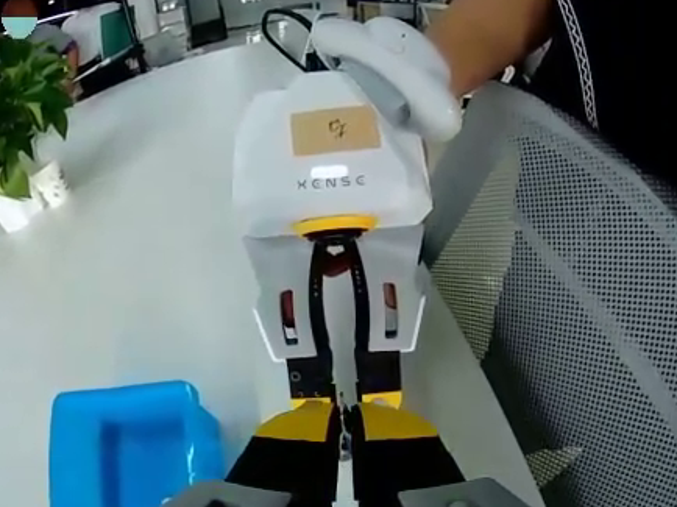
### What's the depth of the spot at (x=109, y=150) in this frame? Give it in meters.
Around 0.548 m

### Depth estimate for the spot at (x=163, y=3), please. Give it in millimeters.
Around 3421 mm

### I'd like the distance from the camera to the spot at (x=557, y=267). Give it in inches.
Around 8.2 in

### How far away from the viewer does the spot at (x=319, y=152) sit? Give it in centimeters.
Around 9.0 cm

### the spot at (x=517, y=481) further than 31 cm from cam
No

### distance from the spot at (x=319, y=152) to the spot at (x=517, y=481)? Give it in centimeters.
Around 21.9 cm

